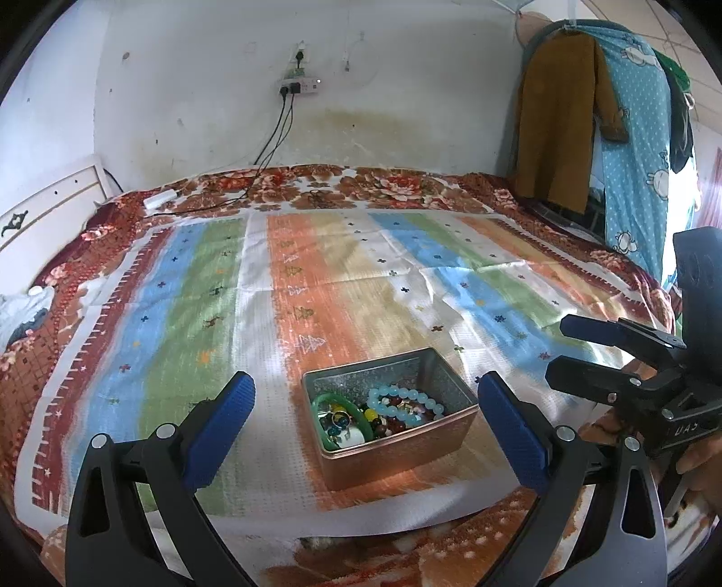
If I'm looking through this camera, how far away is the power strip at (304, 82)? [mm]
approximately 847mm
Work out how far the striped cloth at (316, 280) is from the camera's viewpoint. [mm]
approximately 507mm
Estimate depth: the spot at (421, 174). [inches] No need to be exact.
approximately 47in
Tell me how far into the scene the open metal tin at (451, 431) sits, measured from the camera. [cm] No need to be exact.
approximately 21cm
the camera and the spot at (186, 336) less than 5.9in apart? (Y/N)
N
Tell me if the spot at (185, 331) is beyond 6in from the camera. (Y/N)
Y
